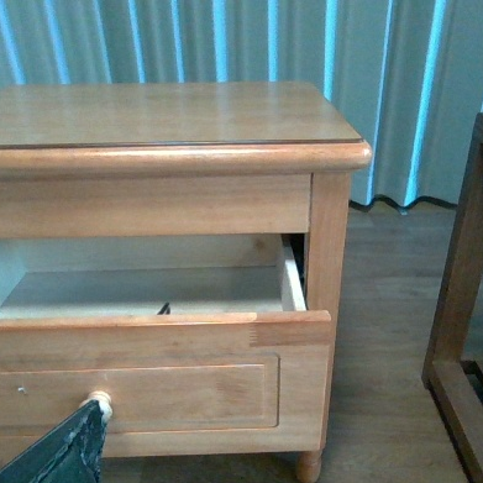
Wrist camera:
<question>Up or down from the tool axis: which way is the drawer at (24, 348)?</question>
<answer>The gripper should go down.</answer>
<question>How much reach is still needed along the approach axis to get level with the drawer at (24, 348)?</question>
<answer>The drawer at (24, 348) is 22.7 centimetres ahead.</answer>
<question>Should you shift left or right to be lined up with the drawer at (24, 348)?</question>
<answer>From what I can see, left.</answer>
